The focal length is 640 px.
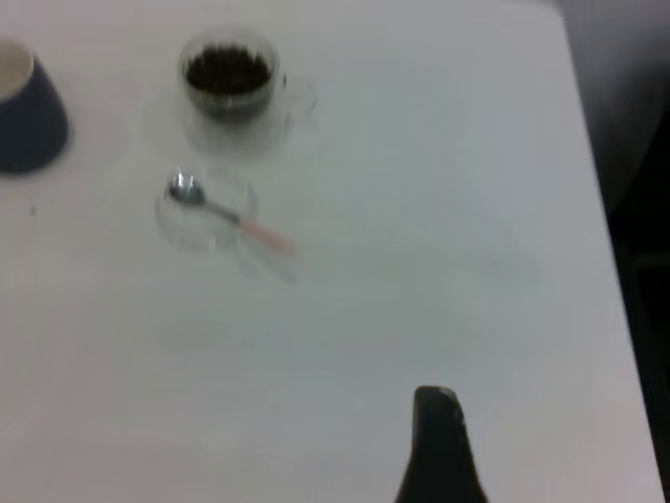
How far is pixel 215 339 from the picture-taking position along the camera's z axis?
51.1 cm

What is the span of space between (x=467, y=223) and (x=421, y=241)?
48 millimetres

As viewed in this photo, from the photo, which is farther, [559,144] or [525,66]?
[525,66]

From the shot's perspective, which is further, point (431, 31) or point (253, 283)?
point (431, 31)

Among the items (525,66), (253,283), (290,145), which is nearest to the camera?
(253,283)

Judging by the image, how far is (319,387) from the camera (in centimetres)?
49.3

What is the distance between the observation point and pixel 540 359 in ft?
1.677

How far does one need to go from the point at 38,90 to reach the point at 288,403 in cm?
32.8

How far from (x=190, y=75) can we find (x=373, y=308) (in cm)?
25.8

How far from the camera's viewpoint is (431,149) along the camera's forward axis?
24.36 inches

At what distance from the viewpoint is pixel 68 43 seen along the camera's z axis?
0.675m

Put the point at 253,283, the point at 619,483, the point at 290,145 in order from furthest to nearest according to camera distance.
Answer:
the point at 290,145, the point at 253,283, the point at 619,483

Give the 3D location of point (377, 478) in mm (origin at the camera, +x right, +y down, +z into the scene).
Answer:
(34, 159, 460)

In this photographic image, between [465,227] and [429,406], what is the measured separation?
1.555 feet

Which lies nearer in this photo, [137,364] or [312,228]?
[137,364]

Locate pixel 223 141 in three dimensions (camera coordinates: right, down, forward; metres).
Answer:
(-0.101, -0.110, 0.606)

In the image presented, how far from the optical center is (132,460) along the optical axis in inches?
18.15

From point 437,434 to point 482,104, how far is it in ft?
1.951

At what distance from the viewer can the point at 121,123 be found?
622mm

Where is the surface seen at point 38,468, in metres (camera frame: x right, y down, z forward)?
(-0.207, 0.150, 0.456)

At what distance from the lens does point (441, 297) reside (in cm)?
53.7

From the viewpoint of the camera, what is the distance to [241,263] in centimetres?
54.7

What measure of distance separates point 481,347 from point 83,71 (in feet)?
1.564
